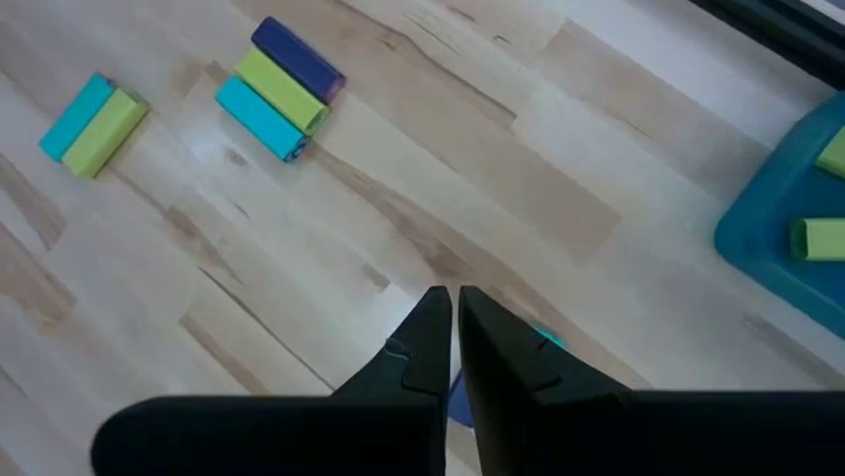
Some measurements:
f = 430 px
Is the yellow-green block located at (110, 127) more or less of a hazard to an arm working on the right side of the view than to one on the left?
Less.

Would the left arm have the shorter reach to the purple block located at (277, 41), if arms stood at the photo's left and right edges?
Yes.

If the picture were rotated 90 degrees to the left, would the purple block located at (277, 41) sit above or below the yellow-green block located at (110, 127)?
Above.

